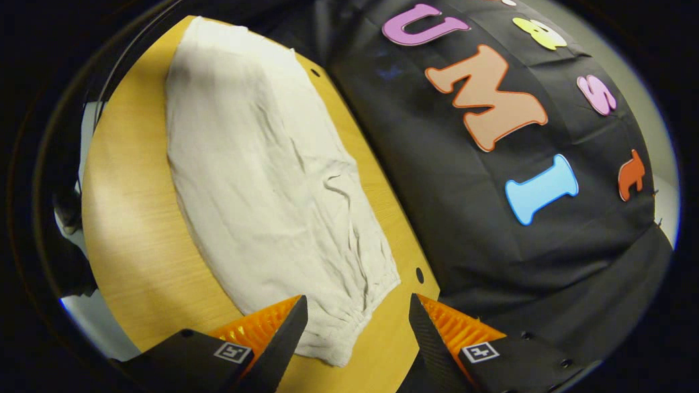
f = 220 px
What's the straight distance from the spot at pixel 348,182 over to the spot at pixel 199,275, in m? About 0.414 m.
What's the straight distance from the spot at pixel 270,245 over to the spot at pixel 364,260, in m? About 0.206 m.
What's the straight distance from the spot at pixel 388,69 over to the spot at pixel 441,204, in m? About 0.665 m.
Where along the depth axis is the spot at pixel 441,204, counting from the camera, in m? About 0.720 m.
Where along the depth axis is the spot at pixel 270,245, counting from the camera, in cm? About 23.8 cm.
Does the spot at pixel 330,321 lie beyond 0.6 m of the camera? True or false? False.
